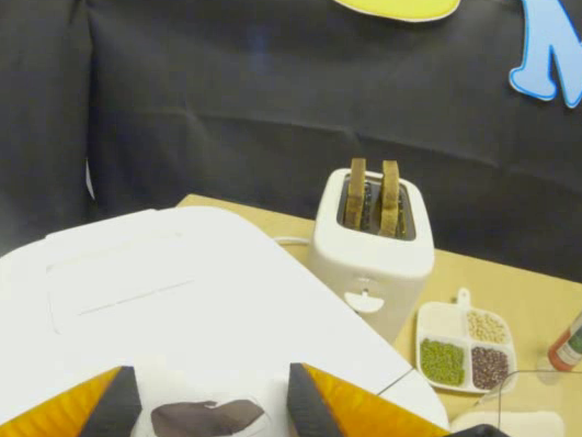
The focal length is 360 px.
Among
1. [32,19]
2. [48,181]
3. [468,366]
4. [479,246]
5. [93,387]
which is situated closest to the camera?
[93,387]

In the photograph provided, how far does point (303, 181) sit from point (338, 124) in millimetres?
166

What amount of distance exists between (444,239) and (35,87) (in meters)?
0.994

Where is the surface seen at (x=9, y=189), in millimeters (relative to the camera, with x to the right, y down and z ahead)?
(-582, -77, 557)

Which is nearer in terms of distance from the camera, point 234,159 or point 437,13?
point 437,13

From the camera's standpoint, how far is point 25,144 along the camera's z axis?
0.565 metres

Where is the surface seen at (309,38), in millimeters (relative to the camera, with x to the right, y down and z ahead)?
(59, -403, 619)

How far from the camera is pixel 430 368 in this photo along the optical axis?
0.392 meters

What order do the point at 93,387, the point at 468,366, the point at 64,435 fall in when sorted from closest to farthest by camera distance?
the point at 64,435 < the point at 93,387 < the point at 468,366

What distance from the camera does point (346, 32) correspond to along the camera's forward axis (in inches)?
23.72

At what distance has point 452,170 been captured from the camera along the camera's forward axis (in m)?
0.703

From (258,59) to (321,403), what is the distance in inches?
27.68

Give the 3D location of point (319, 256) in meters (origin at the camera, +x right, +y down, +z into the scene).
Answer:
(0.032, 0.046, 0.382)

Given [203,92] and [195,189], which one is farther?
[195,189]

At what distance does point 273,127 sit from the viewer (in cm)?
72.8

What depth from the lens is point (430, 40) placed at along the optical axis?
57.8cm

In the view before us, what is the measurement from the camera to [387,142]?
703 millimetres

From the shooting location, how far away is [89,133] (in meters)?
0.797

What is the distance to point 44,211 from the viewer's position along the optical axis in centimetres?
65.7

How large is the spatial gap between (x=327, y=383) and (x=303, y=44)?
68.2 cm

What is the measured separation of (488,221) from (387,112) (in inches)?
14.53

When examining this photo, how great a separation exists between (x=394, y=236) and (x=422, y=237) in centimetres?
3.7

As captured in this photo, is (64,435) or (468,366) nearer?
(64,435)
